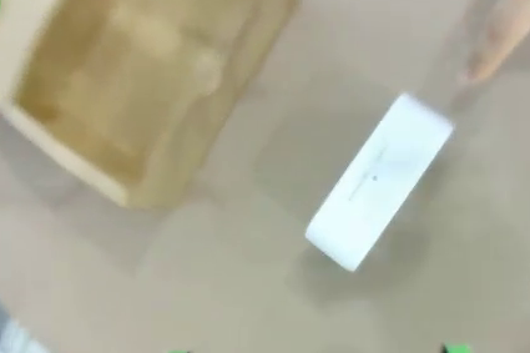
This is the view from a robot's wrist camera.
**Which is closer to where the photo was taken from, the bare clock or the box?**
Comparing the bare clock and the box, the smaller distance from the camera belongs to the bare clock.

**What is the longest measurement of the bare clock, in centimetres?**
Physically, the bare clock is about 13.3 cm in length.

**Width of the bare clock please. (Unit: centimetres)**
The bare clock is approximately 4.8 cm in width.

